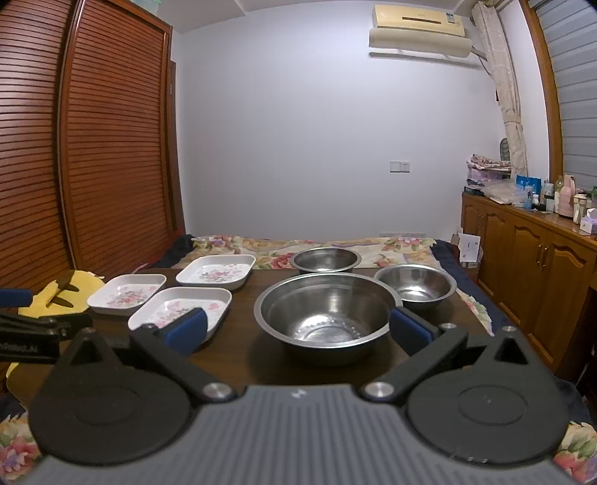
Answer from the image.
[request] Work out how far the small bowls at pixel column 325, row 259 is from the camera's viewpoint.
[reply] 0.533 meters
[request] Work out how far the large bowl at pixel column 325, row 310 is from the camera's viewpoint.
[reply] 0.375 meters
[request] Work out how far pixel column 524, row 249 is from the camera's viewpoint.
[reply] 1.163 meters
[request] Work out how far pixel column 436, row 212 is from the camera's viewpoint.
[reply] 2.106 meters
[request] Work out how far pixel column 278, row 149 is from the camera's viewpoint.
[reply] 2.132 meters
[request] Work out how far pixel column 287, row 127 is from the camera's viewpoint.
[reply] 2.074 meters
